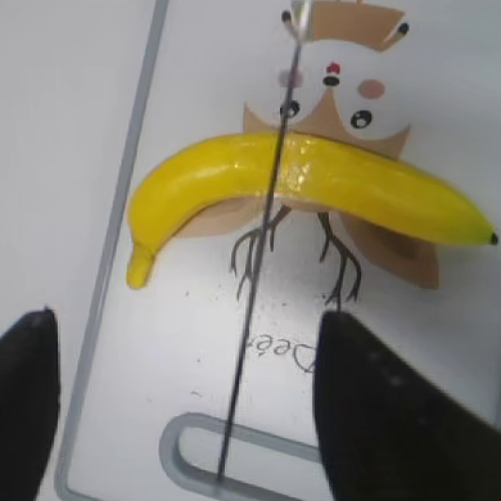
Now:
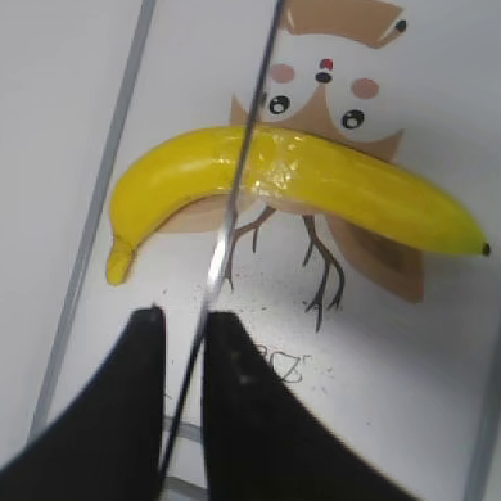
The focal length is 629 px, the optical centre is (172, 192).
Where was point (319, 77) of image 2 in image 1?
[327, 81]
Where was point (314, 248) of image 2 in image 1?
[330, 243]
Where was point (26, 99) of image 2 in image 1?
[43, 114]
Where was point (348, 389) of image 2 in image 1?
hidden
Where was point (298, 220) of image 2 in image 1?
[313, 217]
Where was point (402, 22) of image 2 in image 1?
[404, 25]
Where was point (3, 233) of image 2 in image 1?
[27, 244]
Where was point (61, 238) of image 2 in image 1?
[83, 246]
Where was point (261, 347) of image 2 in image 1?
[283, 341]
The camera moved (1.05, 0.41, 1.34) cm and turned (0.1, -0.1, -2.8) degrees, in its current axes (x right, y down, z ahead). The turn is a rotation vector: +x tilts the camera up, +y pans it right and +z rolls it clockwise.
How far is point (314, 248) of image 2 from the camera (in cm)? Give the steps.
In image 1: (330, 243)
Lens distortion: small
With the camera's turn undone = (330, 243) rotated by (-0.1, 0.1, 2.8) degrees = (328, 252)
Parallax in x = 328 − 314 = 14 px
Pixels from centre = 328 − 172 = 156 px
Depth = (focal length × move right − pixels from centre × move ahead) ÷ parallax = (629 × 1.05 − 156 × 1.34) ÷ 14 = (660.45 − 209.04) ÷ 14 = 451.41 ÷ 14 = 32.2 cm
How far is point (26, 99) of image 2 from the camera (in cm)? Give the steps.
In image 1: (43, 114)
Lens distortion: small
With the camera's turn undone = (43, 114) rotated by (-0.1, 0.1, 2.8) degrees = (48, 109)
Parallax in x = 48 − 26 = 22 px
Pixels from centre = 48 − 172 = -124 px
Depth = (focal length × move right − pixels from centre × move ahead) ÷ parallax = (629 × 1.05 − (-124) × 1.34) ÷ 22 = (660.45 − (-166.16)) ÷ 22 = 826.61 ÷ 22 = 37.6 cm
